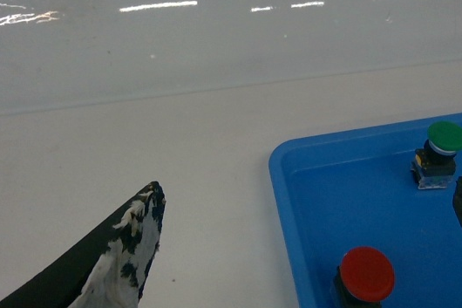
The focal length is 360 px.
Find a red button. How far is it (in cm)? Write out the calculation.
Pixel: (365, 270)
Edges: (340, 274), (394, 274)
Size in pixels = 394 - 340 = 54 px
Actual size ≈ 3.8 cm
Depth = focal length * actual size / size in pixels = 360 * 3.8 / 54 = 25.3 cm
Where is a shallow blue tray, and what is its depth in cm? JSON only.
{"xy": [346, 191], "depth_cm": 38.7}
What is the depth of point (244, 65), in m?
0.534
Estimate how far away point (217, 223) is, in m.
0.363
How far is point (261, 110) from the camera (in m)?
0.493
